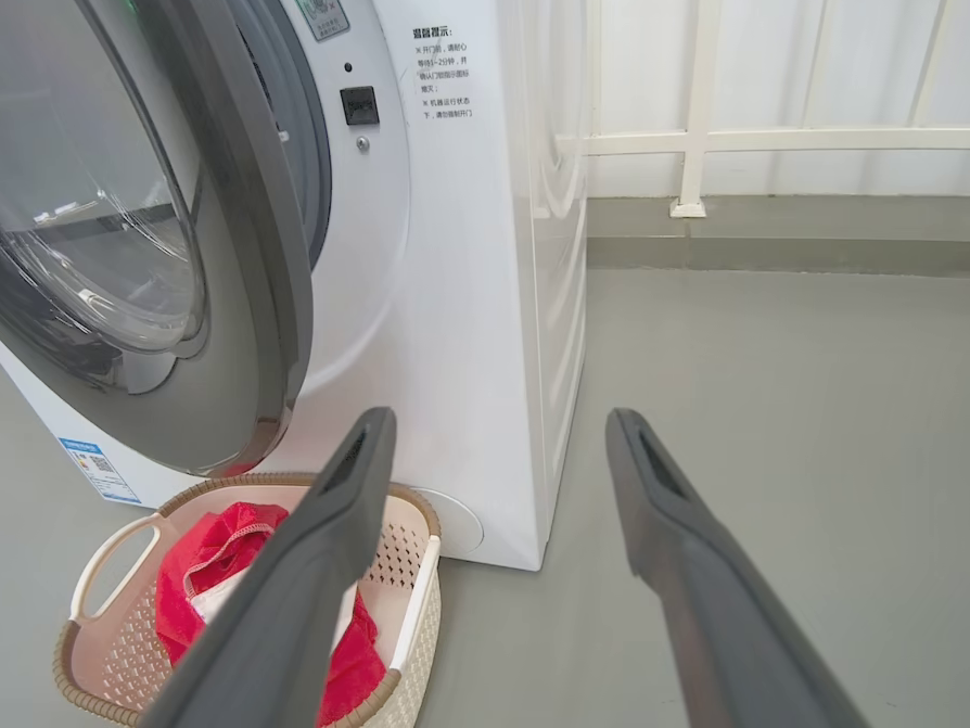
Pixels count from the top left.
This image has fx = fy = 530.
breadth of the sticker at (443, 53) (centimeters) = 3.0
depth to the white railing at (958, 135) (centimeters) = 93.0
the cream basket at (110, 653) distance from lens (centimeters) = 42.6
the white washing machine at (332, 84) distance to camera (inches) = 12.9
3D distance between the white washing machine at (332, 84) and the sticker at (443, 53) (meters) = 0.084
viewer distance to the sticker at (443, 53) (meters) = 0.284
